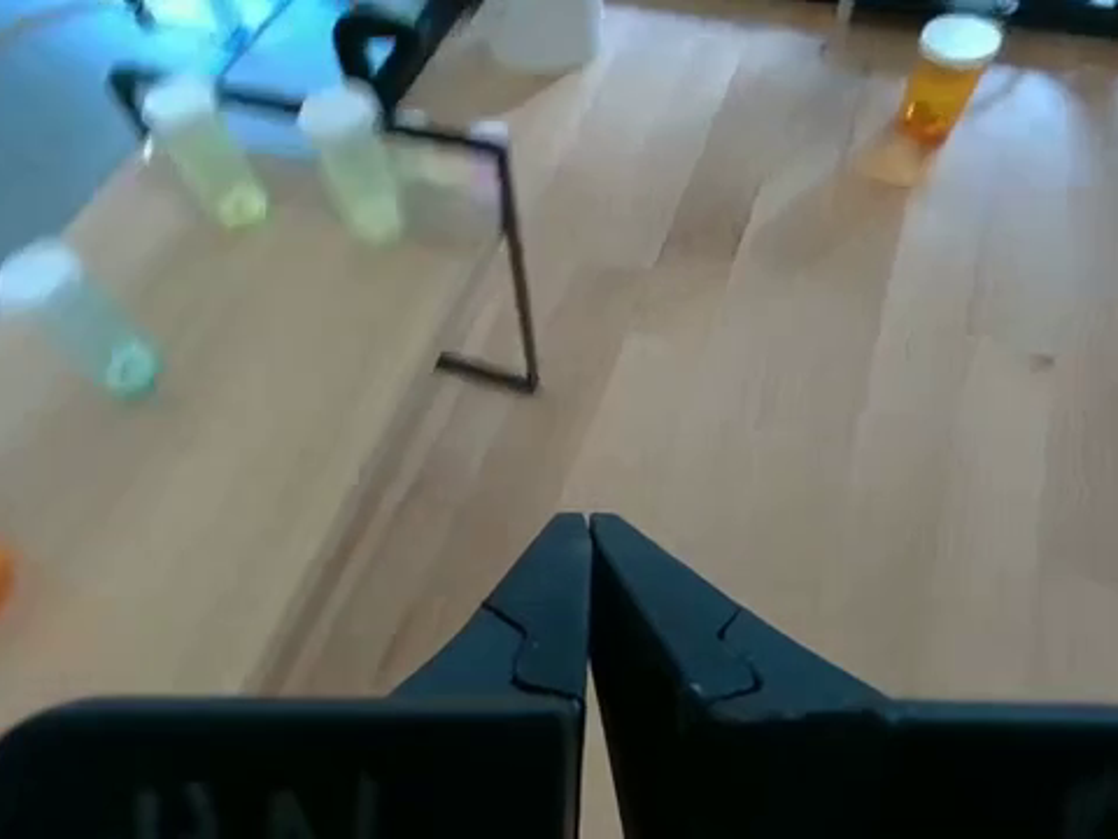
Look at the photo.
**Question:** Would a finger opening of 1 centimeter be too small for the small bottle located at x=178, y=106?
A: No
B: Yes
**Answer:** B

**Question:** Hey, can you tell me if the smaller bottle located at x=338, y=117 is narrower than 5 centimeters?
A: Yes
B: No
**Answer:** A

